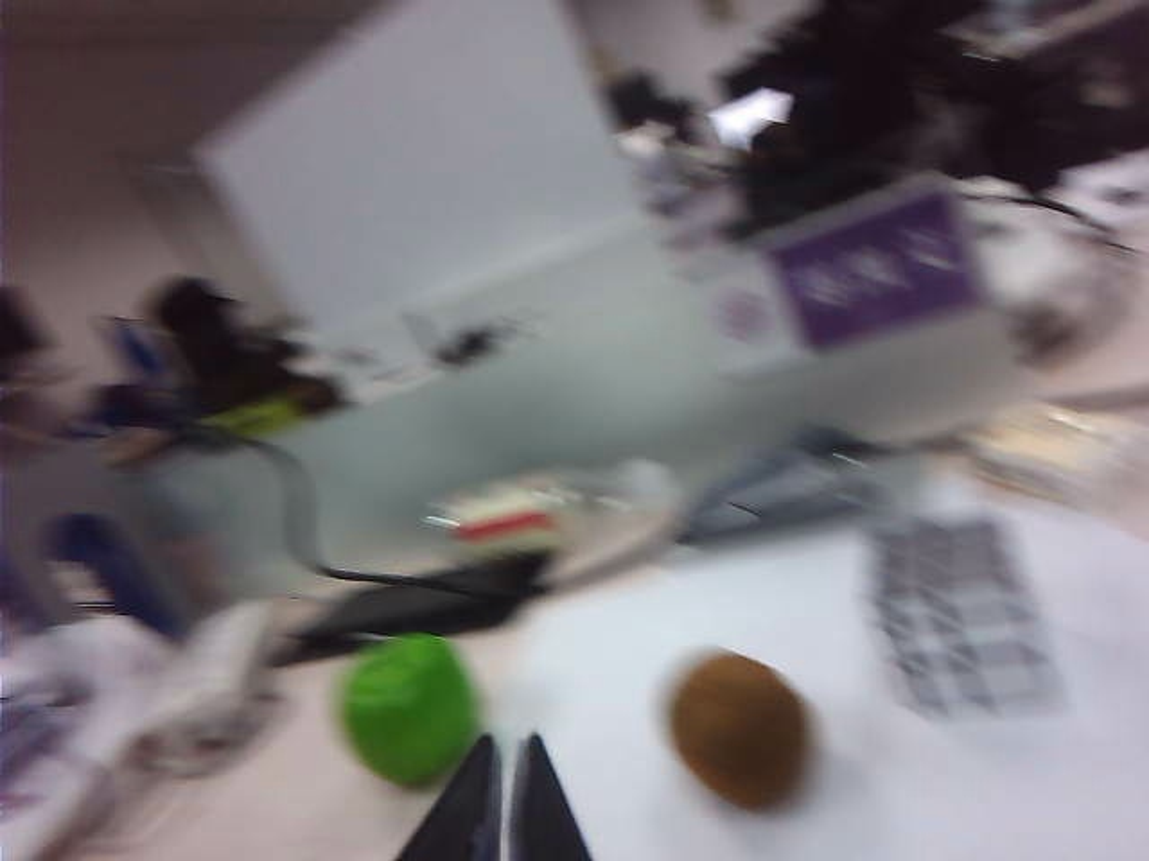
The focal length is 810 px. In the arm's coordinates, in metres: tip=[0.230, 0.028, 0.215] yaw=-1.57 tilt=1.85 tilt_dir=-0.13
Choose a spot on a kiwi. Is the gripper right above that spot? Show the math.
Kiwi: pixel (740, 727)
Spot straight below the gripper: below the image
Error right in the image ≈ 0.008 m
Error up in the image ≈ 0.213 m
Image right, in the arm's axes = (cos(yaw), sin(yaw)) = (cos(-1.57), sin(-1.57)) = (0.001, -1.000)
Image up, in the arm's axes = (-sin(yaw), cos(yaw)) = (1.000, 0.001)
Move = error right × image right + error up × image up = 0.008 × (0.001, -1.000) + 0.213 × (1.000, 0.001) = (0.213, -0.008) m
Goal = tip + move = (0.230, 0.028) + (0.213, -0.008) = (0.443, 0.020) m
Distance to move = √(0.213² + (-0.008)²) = 0.213 m
Lined up (within 0.02 m)? 0.213 ≥ 0.02, so no
